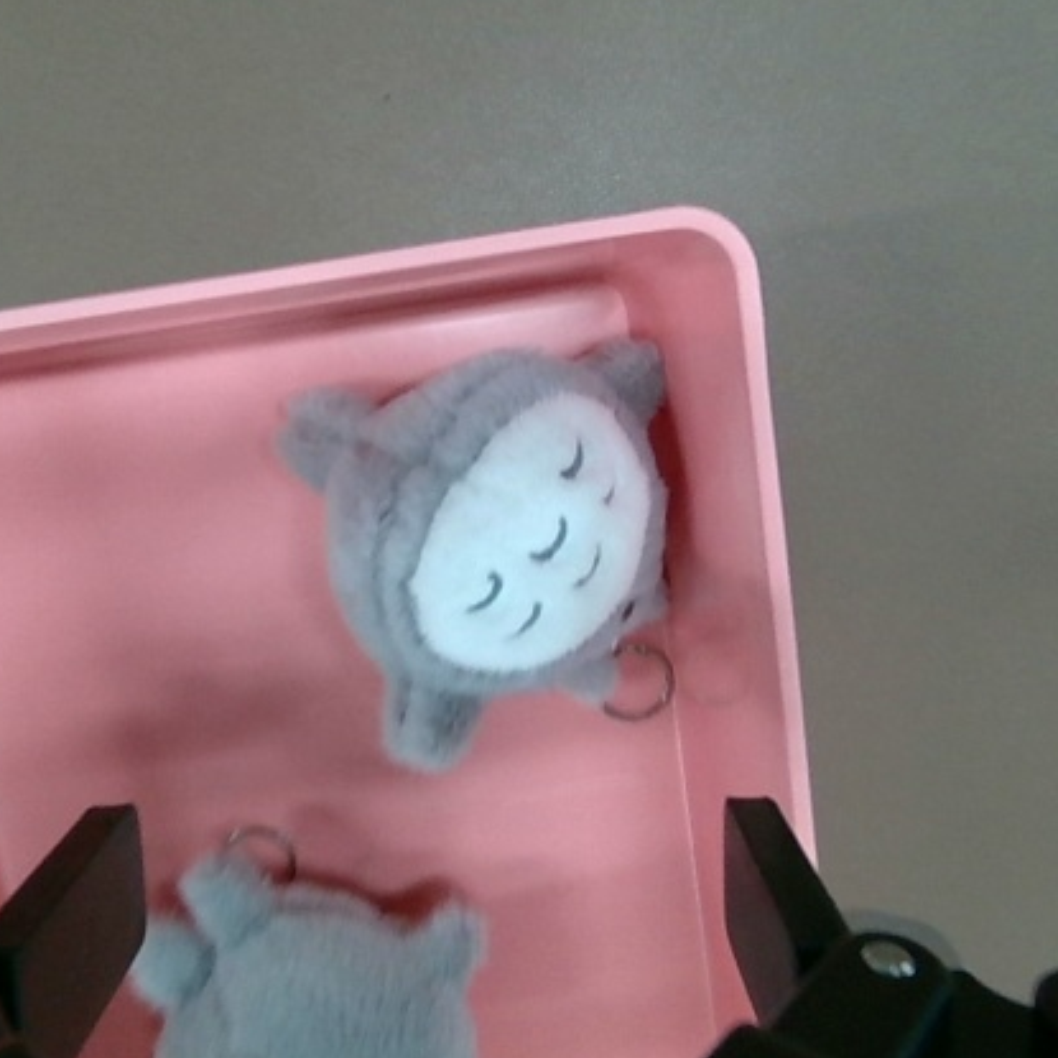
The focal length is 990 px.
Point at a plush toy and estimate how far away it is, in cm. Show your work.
Position in the image: (495, 495)
Opposite edges: (335, 589), (664, 518)
Apparent size = √((664 - 335)² + (589 - 518)²) = 337 px
Real size ≈ 8.3 cm
Depth = focal length × real size / apparent size = 990 × 8.3 / 337 = 24.4 cm
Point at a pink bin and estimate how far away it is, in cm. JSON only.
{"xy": [1, 582], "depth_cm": 29.5}
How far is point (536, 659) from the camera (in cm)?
23.6
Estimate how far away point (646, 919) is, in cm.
31.8
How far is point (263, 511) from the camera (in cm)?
29.3
